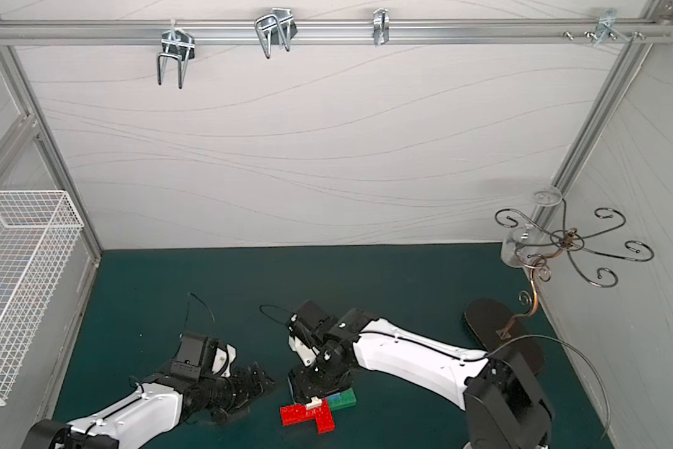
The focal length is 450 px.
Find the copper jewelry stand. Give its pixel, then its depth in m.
(508, 338), 1.041 m
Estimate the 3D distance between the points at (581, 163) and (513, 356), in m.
0.738
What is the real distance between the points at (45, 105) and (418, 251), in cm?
93.9
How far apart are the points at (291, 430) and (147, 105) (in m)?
0.731
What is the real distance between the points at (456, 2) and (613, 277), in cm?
55.0
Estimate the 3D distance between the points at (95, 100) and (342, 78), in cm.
51.0
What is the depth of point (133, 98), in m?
0.939
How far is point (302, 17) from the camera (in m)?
0.824
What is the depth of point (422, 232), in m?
1.253
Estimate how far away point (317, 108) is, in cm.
95.9
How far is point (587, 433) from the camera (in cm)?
95.9
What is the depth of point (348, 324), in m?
0.677
